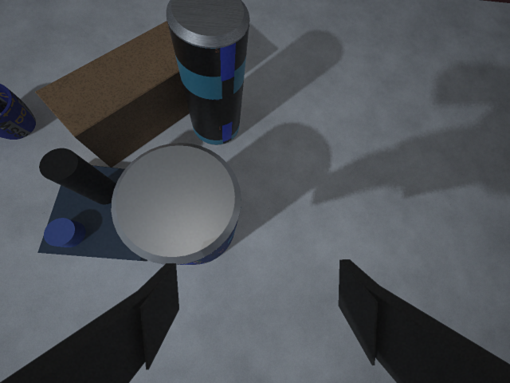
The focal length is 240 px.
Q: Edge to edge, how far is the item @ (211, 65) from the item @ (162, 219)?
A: Approximately 5.4 centimeters.
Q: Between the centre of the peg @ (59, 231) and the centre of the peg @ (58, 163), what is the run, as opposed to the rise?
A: Approximately 4.5 centimeters.
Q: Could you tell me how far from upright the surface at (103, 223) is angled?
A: Approximately 90 degrees.
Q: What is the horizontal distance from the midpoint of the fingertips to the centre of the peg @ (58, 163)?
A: Approximately 14.8 centimeters.
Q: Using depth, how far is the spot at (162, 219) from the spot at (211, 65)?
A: Approximately 10.5 centimeters.
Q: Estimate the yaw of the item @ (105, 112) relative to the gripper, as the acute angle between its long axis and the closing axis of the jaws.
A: Approximately 43 degrees.
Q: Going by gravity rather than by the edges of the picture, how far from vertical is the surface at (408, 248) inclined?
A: Approximately 90 degrees.
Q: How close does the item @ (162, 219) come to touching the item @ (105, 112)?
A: Approximately 7.0 centimeters.
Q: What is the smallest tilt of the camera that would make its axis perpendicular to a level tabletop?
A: Approximately 18 degrees.
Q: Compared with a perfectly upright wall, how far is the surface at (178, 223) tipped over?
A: Approximately 90 degrees.
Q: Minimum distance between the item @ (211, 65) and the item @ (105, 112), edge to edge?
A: Approximately 0.6 centimeters.
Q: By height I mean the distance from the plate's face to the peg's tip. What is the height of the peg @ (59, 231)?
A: Approximately 1.6 centimeters.
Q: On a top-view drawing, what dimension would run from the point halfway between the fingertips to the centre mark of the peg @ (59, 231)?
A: Approximately 15.5 centimeters.
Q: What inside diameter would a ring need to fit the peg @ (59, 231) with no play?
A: Approximately 2.3 centimeters.
